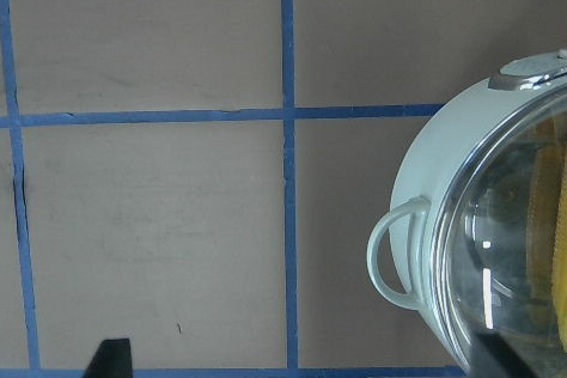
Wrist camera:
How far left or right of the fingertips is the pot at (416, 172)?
10.4 cm to the right.
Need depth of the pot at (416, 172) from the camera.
39.6 cm.
